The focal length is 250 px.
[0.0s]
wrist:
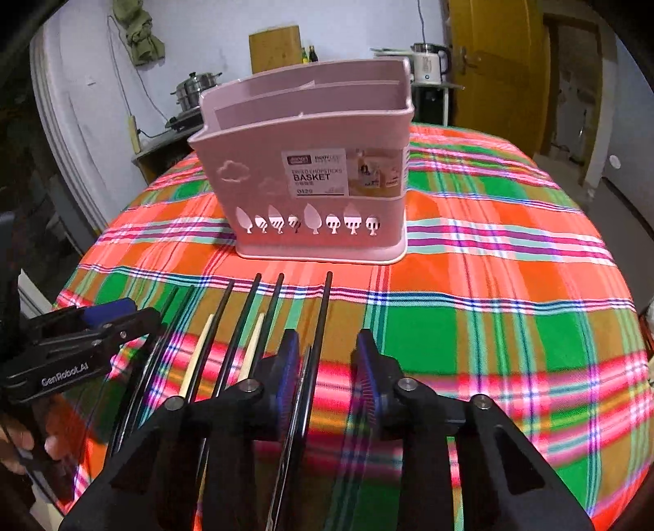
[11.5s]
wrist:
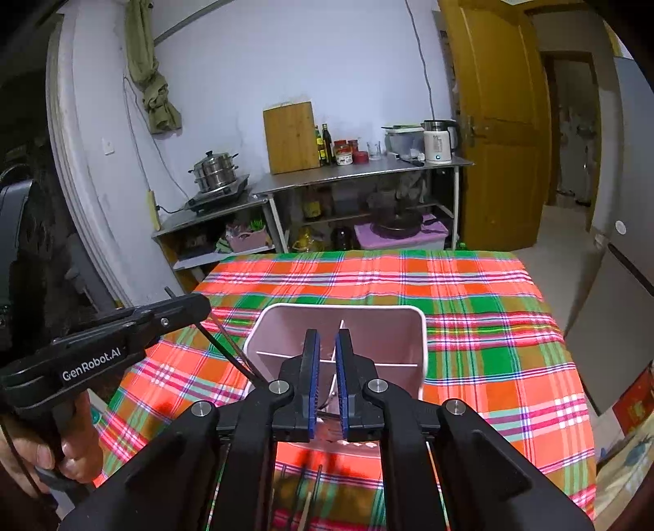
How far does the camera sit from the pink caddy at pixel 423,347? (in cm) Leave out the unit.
17.4
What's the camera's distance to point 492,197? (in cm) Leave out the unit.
131.2
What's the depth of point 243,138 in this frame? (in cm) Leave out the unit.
141.6
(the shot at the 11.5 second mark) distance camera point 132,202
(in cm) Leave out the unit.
103.1
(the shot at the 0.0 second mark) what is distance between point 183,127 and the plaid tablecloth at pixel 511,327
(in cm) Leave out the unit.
148.4
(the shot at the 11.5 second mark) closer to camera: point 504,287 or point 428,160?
point 504,287
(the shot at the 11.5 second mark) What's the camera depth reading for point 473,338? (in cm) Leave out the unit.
30.6
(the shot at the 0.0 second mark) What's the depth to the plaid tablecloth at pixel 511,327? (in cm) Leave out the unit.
12.8
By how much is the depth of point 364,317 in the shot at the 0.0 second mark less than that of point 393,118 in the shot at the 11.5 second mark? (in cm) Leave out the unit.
121.5
